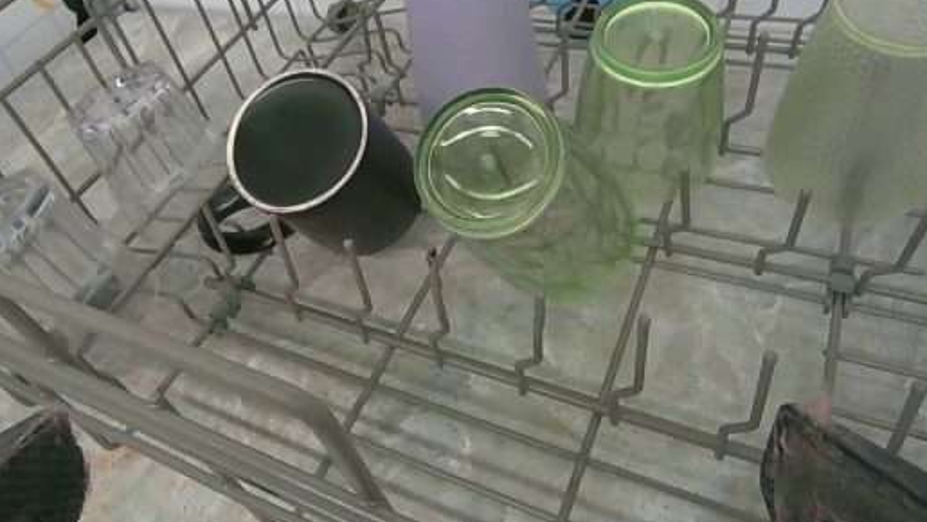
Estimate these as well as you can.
which closer to fingertip, the black mug @ x=317, y=161 or the green tumbler @ x=504, y=180
[A] the green tumbler [B] the black mug
[A] the green tumbler

In end-effector terms, how much left/right and up/down until the tool tip points at the rack @ x=513, y=454?
[A] left: 4.8 cm; up: 19.6 cm [B] left: 4.8 cm; down: 19.6 cm [C] right: 4.8 cm; down: 19.6 cm [D] right: 4.8 cm; up: 19.6 cm
[C] right: 4.8 cm; down: 19.6 cm

11 cm forward along the gripper axis — would that still leave it short of the rack @ x=513, y=454?
[A] Yes [B] No
[A] Yes

